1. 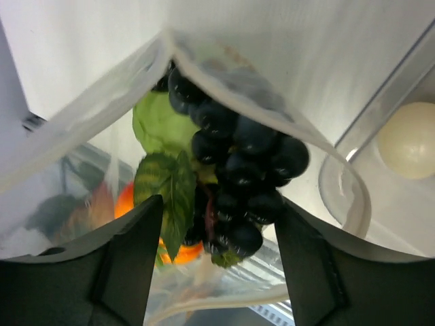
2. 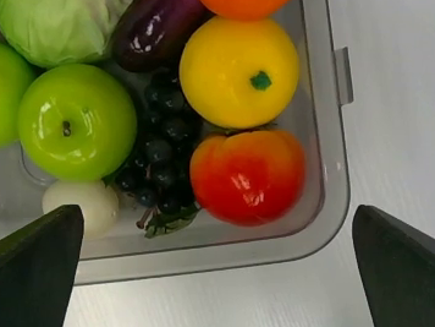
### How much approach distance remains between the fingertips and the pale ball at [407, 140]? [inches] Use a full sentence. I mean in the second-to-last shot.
Moving straight along its axis, the tool tip reaches the level of the pale ball at [407, 140] after 2.0 inches.

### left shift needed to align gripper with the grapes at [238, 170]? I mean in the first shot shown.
no

